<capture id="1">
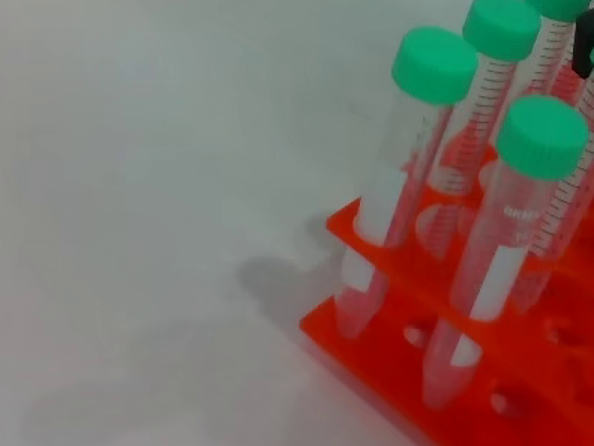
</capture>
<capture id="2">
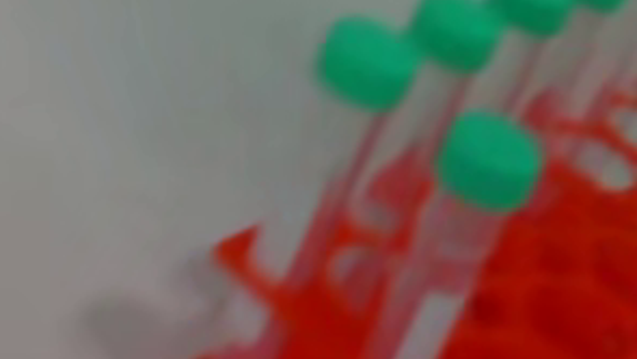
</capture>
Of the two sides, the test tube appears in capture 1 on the right.
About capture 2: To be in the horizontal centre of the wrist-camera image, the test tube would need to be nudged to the left.
